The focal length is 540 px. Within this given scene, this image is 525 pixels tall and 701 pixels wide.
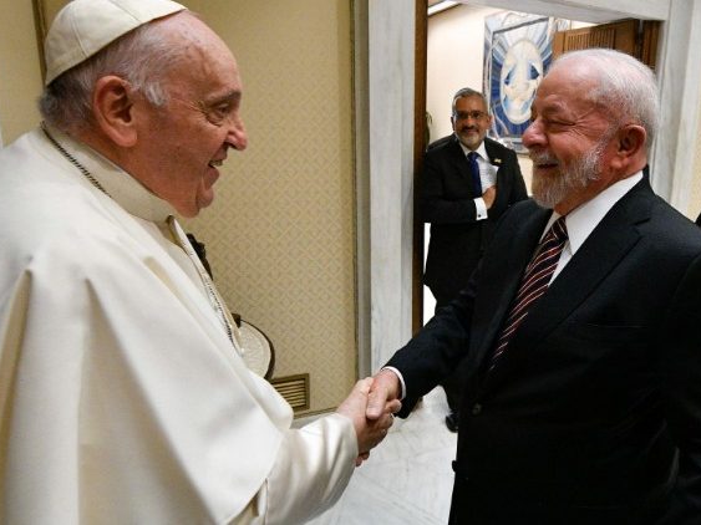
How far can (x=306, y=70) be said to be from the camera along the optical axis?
268 cm

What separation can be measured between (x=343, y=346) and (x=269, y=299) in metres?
0.55

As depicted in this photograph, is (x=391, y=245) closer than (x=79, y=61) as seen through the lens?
No

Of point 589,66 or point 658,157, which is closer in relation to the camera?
point 589,66

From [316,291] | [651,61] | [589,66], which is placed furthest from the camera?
[651,61]

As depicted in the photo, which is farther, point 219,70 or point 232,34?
point 232,34

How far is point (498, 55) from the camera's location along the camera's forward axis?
314 inches

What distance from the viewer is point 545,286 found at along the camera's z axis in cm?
126

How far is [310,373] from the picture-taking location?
3.08 meters

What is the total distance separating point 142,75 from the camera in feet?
3.03

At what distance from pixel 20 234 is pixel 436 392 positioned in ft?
11.1

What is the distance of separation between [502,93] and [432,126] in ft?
8.87

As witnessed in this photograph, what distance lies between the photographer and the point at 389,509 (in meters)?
2.63

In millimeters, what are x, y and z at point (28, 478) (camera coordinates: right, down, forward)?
(-425, 285, 706)

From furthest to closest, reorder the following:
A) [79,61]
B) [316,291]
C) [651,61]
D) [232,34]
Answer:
[651,61] → [316,291] → [232,34] → [79,61]

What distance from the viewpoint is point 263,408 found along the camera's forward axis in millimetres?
981

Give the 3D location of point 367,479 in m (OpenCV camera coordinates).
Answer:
(0.09, 1.14, 2.86)

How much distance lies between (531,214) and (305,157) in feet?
4.97

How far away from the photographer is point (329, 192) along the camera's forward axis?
287cm

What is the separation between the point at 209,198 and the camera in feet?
3.71

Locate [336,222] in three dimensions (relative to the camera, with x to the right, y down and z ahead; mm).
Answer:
(-75, -218, 2925)

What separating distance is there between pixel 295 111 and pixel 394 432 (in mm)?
1961

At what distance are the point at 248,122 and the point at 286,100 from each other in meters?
0.23
